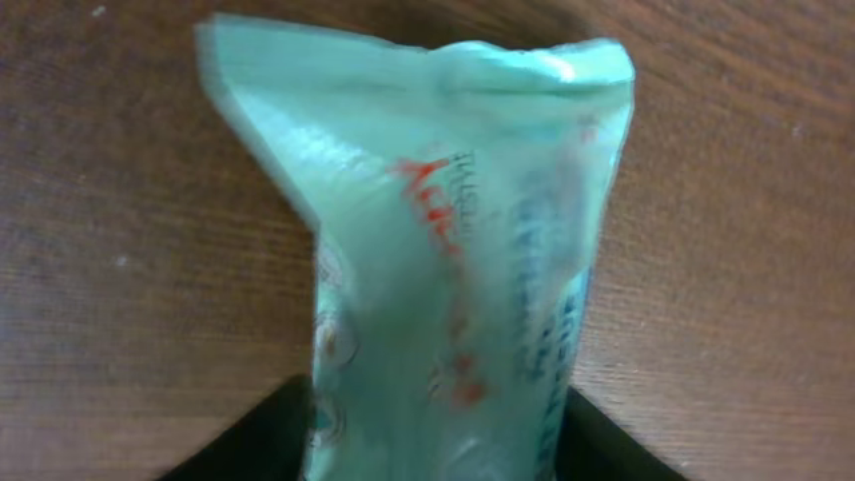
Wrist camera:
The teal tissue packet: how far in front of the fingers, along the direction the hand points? ~1.6 centimetres
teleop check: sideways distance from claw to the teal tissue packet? 0.3 centimetres to the right
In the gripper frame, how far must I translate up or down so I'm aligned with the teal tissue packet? 5.0 centimetres up
